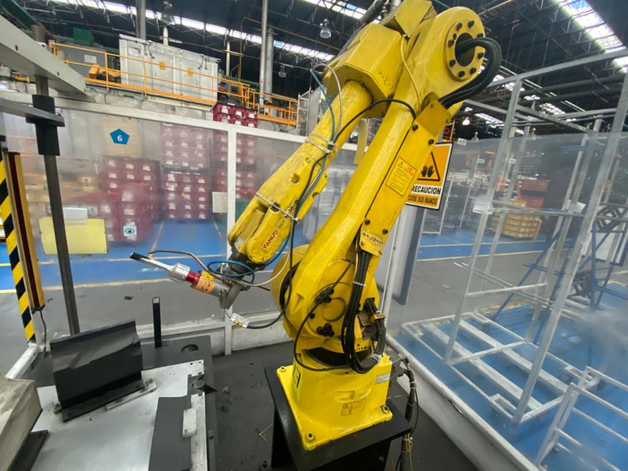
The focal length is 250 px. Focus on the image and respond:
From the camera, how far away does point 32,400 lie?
44.3 inches

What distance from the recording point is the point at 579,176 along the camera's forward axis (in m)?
2.31

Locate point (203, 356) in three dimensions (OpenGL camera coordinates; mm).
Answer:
(-823, -899, -1901)

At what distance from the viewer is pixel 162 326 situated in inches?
107

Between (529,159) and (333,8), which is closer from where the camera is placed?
(529,159)

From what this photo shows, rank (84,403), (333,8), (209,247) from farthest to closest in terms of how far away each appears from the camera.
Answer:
(333,8)
(209,247)
(84,403)

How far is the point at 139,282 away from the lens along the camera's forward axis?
3.30 metres

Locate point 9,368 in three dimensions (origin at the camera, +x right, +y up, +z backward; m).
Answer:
(-2.97, -1.30, -2.49)

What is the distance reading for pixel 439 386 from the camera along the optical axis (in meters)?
2.46

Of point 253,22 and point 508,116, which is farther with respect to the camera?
point 253,22

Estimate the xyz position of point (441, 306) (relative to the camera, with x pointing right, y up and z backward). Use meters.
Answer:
(1.58, -0.88, -3.15)

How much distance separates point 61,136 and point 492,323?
16.0ft

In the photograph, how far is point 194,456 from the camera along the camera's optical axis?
4.12ft

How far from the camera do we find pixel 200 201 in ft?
8.70

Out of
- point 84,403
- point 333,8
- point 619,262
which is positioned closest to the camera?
point 84,403

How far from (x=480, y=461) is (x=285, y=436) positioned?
1889 millimetres

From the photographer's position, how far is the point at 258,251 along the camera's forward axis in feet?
3.58

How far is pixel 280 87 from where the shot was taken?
17.3 m

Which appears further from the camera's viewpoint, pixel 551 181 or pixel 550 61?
pixel 550 61

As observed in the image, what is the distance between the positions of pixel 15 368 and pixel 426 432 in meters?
3.44

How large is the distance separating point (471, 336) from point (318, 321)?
2.97 meters

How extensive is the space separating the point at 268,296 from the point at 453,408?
235cm

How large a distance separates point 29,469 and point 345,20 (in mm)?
12341
